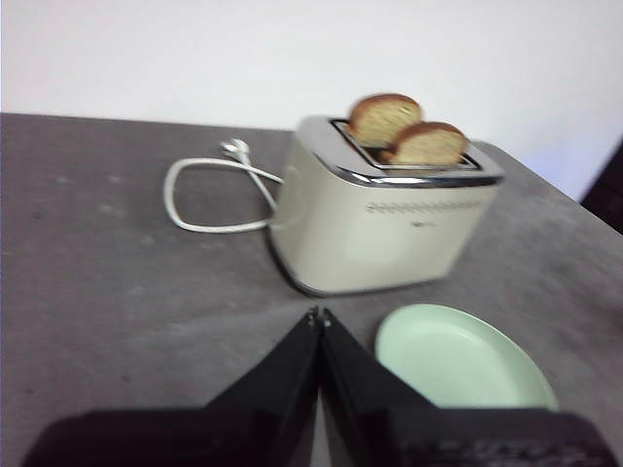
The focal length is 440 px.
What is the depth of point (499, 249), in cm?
75.8
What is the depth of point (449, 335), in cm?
53.8
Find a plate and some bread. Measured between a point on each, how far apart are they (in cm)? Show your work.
Plate: at (458, 361), depth ≈ 50.8 cm
Bread: at (425, 145), depth ≈ 46.8 cm
Gap in the image plane ≈ 24.4 cm
Depth gap = 50.8 - 46.8 = 4.0 cm
Total distance = sqrt(gap in the image plane^2 + depth gap^2) = sqrt(24.4^2 + 4.0^2) = 24.7 cm
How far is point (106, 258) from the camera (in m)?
0.505
